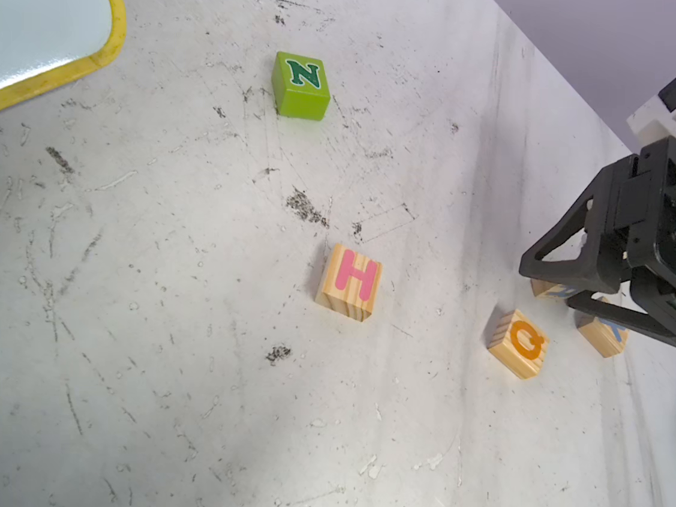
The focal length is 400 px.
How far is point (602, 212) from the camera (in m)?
0.226
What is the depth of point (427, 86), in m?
0.323
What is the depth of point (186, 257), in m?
0.197
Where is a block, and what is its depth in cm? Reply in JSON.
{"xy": [300, 75], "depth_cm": 24.2}
